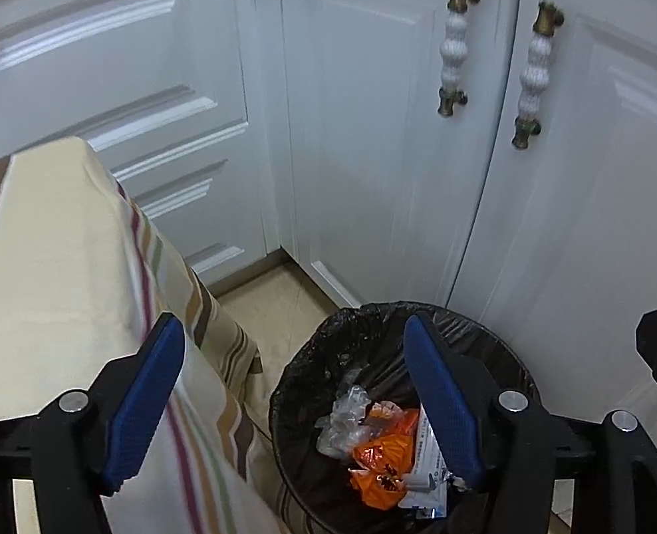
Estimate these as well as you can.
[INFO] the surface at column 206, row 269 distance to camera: 79.2 cm
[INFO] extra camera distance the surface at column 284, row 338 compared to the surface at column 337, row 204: 24.0 cm
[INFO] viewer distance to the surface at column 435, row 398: 9.4 cm
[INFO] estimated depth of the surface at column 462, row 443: 7.7 cm
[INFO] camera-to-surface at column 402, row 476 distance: 37.6 cm
